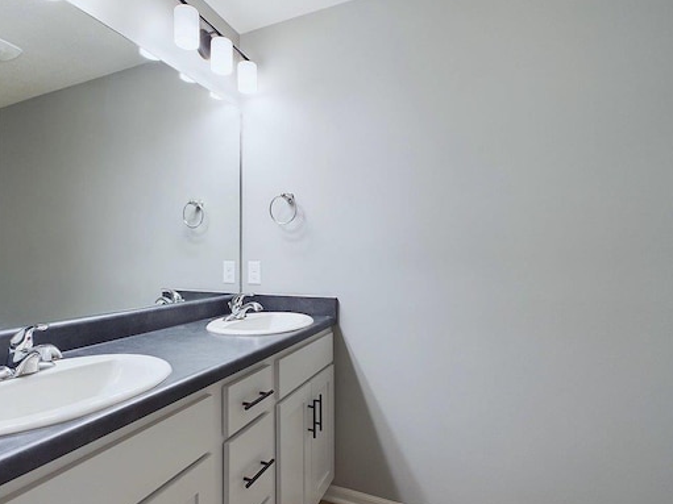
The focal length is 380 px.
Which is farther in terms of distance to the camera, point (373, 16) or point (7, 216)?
point (373, 16)

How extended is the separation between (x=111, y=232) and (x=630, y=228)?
190 cm

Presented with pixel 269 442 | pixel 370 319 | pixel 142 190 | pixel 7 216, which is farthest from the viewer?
pixel 370 319

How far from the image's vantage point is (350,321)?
5.98 ft

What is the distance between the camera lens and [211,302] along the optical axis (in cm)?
182

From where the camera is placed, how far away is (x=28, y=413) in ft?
2.70

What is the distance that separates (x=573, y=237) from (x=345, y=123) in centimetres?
107

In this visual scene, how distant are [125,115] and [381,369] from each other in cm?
153

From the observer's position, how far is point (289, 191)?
1.94 m

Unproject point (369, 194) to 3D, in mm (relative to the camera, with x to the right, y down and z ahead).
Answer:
(145, -269, 1799)

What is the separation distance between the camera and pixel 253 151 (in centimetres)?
201

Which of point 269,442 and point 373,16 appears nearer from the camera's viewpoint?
point 269,442

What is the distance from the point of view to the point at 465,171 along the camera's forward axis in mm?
1668

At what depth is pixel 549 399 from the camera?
5.11 feet

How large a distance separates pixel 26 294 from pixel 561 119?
1.95m

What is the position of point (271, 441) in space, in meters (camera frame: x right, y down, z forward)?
(-0.22, 0.64, 1.25)

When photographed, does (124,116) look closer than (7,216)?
No

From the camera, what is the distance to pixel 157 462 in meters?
0.78

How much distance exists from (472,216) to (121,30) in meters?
1.55

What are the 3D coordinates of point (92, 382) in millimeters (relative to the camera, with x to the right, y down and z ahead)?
(-673, 360, 982)

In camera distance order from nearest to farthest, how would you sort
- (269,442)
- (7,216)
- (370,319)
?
(7,216)
(269,442)
(370,319)

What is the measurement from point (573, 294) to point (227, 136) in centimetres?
173

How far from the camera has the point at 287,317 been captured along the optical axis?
180 centimetres
